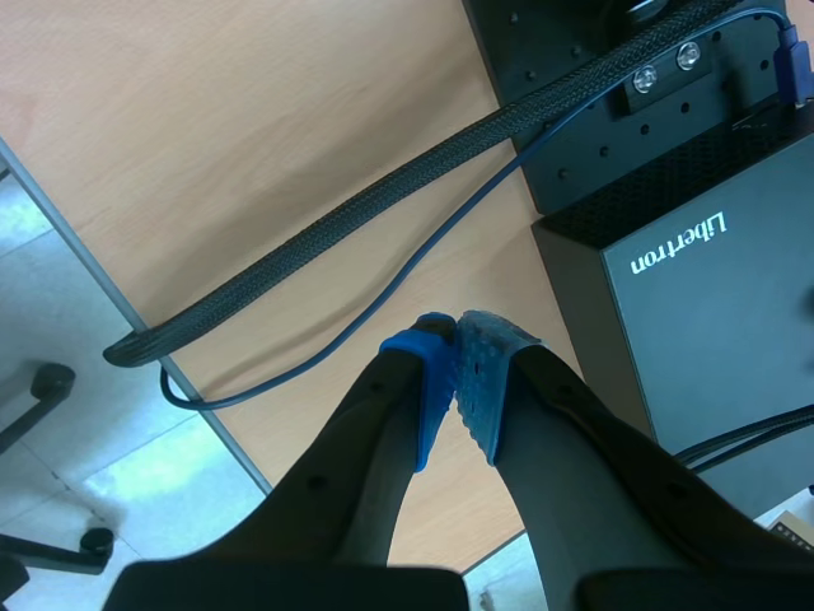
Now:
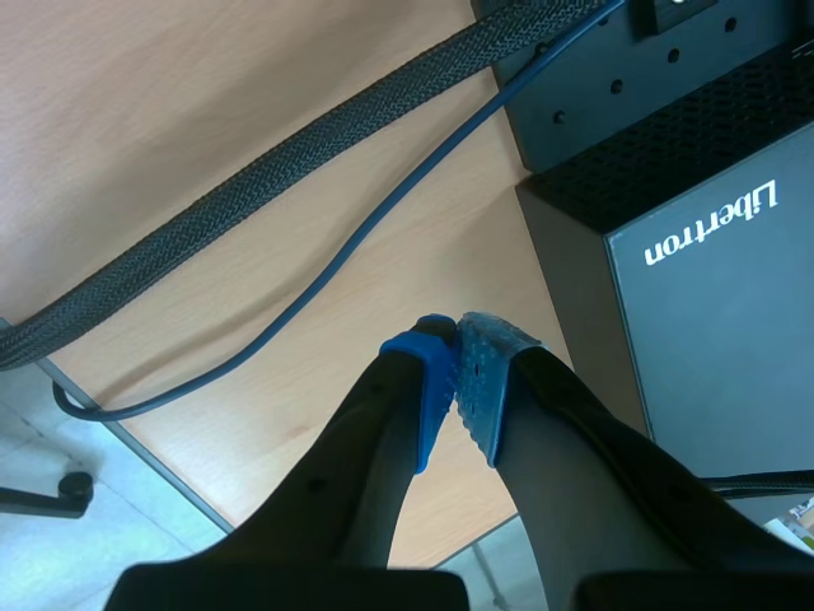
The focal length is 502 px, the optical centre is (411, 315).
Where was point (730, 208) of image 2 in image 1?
[691, 231]
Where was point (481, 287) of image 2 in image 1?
[505, 306]
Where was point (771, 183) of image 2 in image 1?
[720, 214]
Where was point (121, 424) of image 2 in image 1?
[216, 414]
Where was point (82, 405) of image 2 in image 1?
[187, 398]
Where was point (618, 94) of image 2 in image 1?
[606, 157]
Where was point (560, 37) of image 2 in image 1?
[560, 117]
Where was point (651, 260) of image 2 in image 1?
[636, 270]
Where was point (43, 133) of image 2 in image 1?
[196, 184]
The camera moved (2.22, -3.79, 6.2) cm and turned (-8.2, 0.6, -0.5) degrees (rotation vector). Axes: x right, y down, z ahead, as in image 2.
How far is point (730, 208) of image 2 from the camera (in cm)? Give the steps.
Same point in image 1: (691, 231)
Lens distortion: small
With the camera's turn undone = (691, 231) rotated by (8.2, -0.6, 0.5) degrees = (695, 158)
Parallax in y = 158 - 208 = -50 px
Pixels from centre = 158 - 315 = -157 px
Depth = (focal length × move down - pixels from centre × move ahead) / parallax = (502 × (-3.79) - (-157) × 6.2) / (-50) = (-1902.58 - (-973.4)) / (-50) = -929.18 / (-50) = 18.6 cm
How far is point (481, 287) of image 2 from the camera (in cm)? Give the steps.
Same point in image 1: (505, 306)
Lens distortion: small
With the camera's turn undone = (505, 306) rotated by (8.2, -0.6, 0.5) degrees = (501, 234)
Parallax in y = 234 - 287 = -53 px
Pixels from centre = 234 - 315 = -81 px
Depth = (focal length × move down - pixels from centre × move ahead) / parallax = (502 × (-3.79) - (-81) × 6.2) / (-53) = (-1902.58 - (-502.2)) / (-53) = -1400.38 / (-53) = 26.4 cm
